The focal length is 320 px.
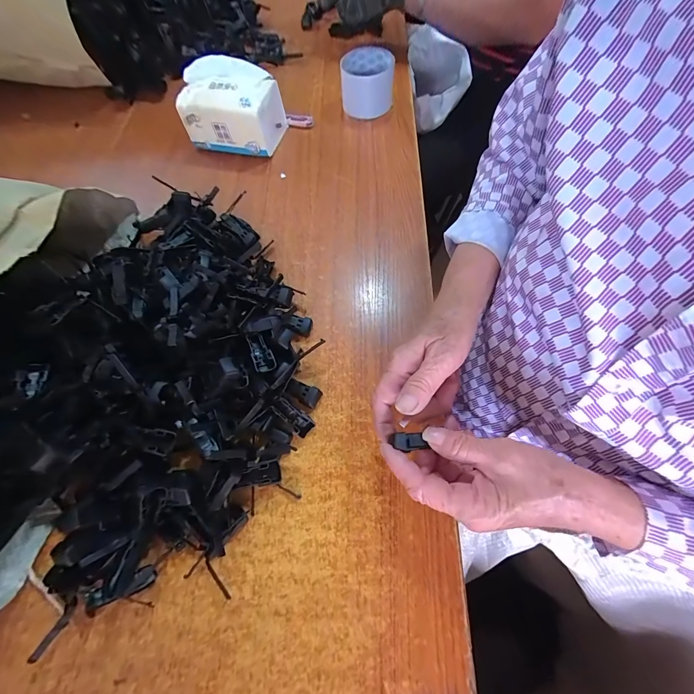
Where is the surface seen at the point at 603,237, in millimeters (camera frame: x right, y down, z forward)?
(162, -69, 200)

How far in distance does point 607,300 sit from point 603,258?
2.7 centimetres

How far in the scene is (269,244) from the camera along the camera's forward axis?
0.423 meters

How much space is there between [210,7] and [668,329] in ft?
3.289

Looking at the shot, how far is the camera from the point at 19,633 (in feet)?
0.881

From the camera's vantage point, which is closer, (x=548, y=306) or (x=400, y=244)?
(x=548, y=306)

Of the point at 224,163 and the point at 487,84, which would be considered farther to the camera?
the point at 487,84

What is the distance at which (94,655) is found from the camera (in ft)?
0.846

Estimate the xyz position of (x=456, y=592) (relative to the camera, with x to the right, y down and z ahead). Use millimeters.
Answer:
(90, 203, 263)

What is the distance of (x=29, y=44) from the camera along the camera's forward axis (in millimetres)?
513

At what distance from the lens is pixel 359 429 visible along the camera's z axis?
0.327 m

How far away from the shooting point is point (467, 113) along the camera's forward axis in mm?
663

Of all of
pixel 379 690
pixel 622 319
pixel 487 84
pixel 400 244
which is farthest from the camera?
pixel 487 84

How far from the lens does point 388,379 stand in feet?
0.877

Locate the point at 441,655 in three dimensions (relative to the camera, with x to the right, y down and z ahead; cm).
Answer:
(7.4, 24.1, 24.9)

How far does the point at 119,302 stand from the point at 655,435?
462 millimetres

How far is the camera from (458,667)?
0.804 ft

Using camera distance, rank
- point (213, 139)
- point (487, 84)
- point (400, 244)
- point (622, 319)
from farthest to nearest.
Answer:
point (487, 84), point (213, 139), point (400, 244), point (622, 319)

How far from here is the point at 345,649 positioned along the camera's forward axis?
9.99 inches

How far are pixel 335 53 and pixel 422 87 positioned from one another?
0.866 feet

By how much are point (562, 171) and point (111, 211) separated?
523mm

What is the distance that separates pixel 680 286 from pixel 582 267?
0.156ft

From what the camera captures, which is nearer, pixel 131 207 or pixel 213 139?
pixel 131 207
